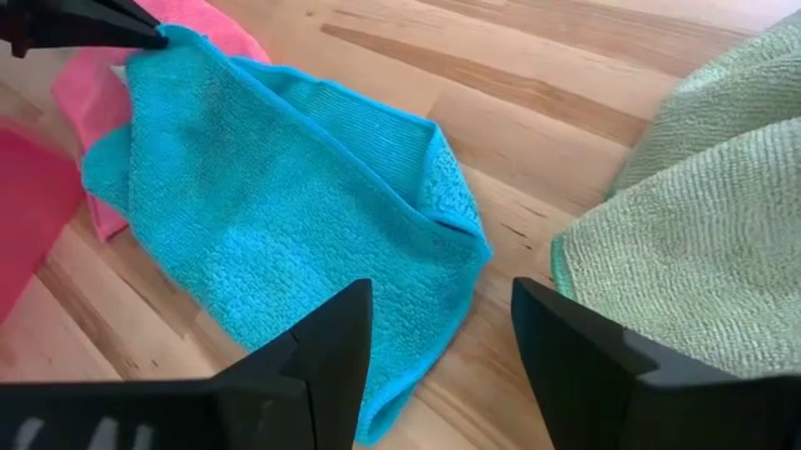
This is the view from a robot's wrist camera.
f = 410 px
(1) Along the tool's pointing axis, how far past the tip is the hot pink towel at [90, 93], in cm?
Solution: 24.4 cm
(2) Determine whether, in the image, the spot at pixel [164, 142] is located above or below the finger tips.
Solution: above
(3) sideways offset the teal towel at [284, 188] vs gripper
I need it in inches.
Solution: 3.5 in to the left
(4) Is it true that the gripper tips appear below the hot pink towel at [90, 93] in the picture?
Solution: yes
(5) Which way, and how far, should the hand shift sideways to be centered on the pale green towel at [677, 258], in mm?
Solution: 87 mm to the right
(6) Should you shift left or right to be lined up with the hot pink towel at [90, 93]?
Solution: left
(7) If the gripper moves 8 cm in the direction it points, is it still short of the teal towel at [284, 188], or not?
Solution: yes
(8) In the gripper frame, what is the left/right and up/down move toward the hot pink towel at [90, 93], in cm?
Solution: 26.7 cm to the left and 4.3 cm up
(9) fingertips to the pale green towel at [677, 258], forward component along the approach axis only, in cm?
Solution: 3.7 cm
